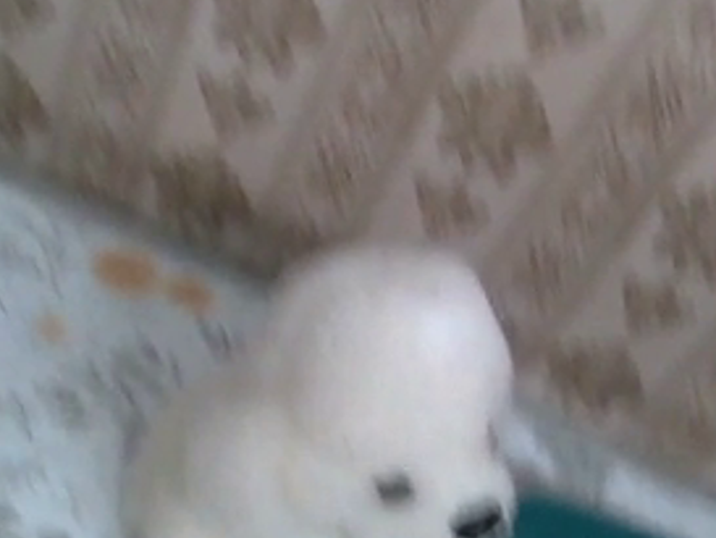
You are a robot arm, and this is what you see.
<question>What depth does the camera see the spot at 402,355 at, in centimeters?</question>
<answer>About 34.8 cm</answer>
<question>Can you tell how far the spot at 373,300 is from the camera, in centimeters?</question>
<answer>About 35.5 cm</answer>
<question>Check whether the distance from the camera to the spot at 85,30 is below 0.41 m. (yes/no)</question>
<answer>No</answer>
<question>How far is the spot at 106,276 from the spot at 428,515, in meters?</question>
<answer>About 0.310 m</answer>
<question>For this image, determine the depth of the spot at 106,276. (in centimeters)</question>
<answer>About 60.7 cm</answer>
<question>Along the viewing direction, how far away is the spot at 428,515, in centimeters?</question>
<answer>About 36.6 cm</answer>
